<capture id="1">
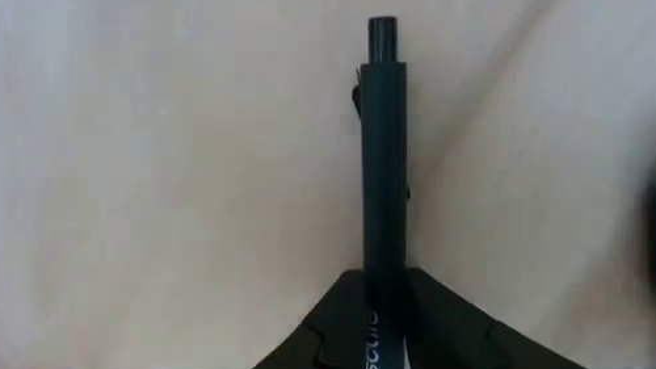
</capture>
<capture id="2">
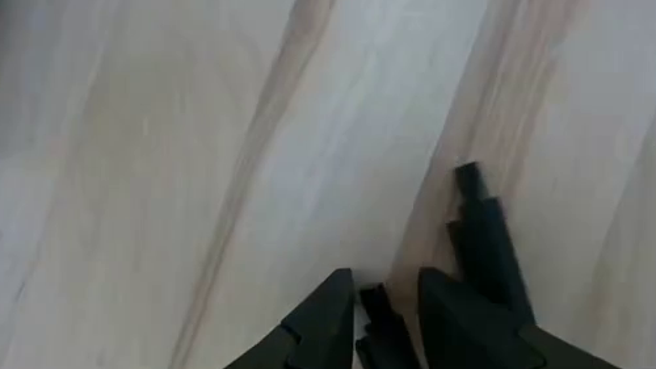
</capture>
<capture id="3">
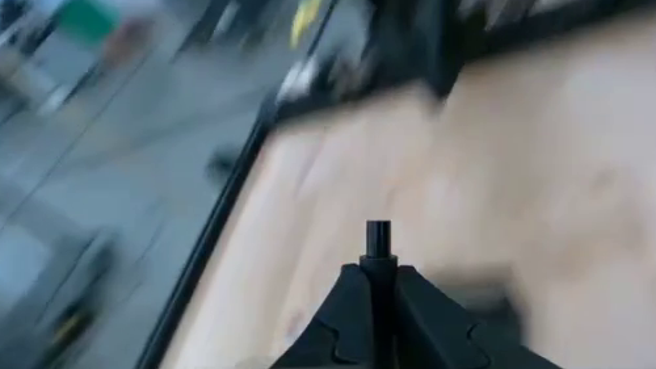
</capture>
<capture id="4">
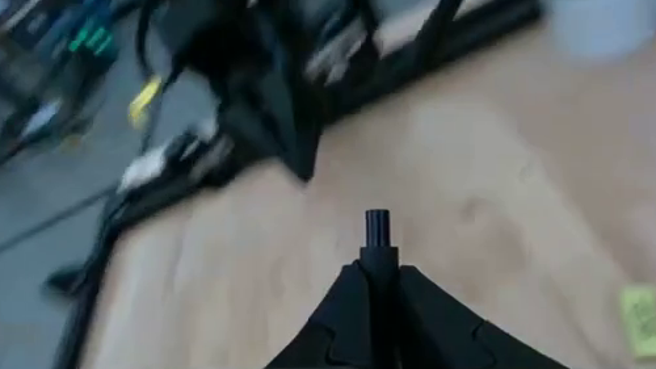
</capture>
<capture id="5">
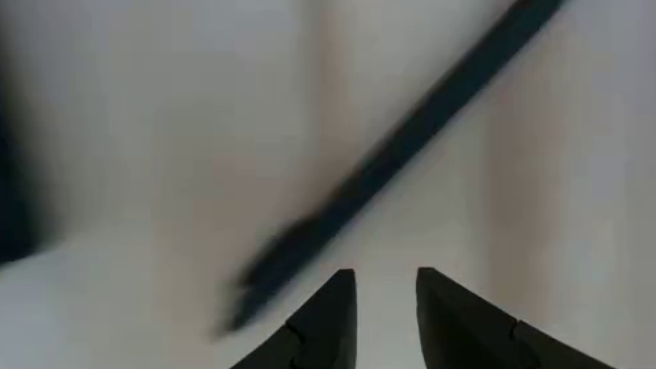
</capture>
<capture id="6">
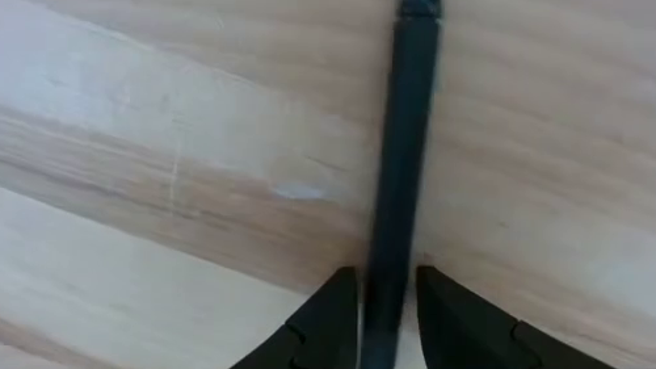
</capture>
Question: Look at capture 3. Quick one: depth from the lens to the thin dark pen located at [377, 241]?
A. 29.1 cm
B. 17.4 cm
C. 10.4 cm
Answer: C.

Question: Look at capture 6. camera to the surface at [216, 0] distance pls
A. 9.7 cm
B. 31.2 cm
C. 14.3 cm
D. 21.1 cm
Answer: A.

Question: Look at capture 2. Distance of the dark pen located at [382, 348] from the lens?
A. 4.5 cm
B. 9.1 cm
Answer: B.

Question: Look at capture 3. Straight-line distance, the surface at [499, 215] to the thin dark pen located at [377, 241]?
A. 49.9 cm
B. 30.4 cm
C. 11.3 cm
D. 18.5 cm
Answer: B.

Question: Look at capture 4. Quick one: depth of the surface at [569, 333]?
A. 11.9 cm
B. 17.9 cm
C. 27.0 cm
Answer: C.

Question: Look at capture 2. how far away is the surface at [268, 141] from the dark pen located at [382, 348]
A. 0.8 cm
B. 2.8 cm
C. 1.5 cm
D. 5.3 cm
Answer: D.

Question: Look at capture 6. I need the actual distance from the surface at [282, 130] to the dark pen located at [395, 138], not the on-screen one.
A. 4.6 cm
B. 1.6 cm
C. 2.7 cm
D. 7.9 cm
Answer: C.

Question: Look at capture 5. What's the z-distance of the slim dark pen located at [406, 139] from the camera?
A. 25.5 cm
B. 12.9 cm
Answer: B.

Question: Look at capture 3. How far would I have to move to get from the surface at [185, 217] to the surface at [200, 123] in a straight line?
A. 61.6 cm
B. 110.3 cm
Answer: B.

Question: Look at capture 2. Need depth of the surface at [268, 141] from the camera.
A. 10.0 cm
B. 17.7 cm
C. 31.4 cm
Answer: A.

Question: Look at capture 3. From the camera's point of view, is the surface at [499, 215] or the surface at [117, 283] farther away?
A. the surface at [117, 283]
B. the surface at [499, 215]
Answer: A.

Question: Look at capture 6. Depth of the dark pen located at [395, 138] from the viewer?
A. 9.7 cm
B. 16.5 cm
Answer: A.

